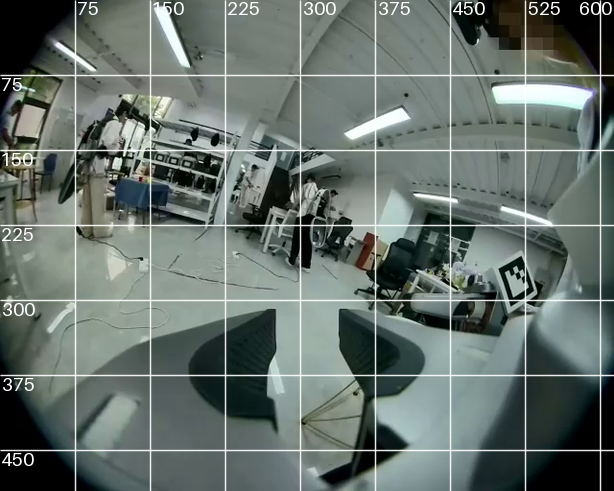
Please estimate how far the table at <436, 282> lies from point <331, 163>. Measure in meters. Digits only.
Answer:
4.02
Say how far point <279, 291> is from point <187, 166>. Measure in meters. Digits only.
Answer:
2.79
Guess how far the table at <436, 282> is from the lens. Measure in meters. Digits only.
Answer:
1.49
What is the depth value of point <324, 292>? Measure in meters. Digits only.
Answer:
1.91
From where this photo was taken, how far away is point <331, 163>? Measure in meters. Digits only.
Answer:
4.11
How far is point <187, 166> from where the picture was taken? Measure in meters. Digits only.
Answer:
2.05
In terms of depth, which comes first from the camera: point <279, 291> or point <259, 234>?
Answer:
point <279, 291>
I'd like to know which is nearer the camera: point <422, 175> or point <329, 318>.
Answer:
point <329, 318>
